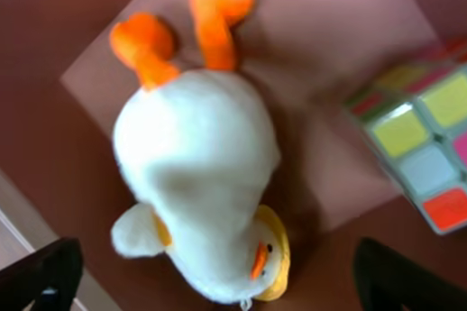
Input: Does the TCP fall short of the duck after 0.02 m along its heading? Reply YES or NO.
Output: YES
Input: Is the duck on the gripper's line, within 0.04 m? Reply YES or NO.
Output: YES
